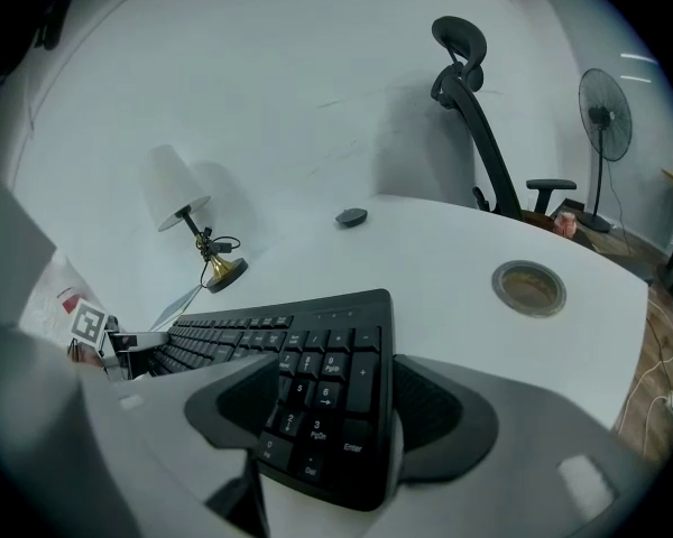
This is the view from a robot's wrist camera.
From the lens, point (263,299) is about 25.7 centimeters away.
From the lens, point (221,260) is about 40.4 centimeters away.
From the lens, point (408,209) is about 32.8 centimeters away.
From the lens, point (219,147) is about 35.9 centimeters away.
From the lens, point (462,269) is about 15.2 centimeters away.
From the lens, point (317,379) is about 10.5 centimeters away.
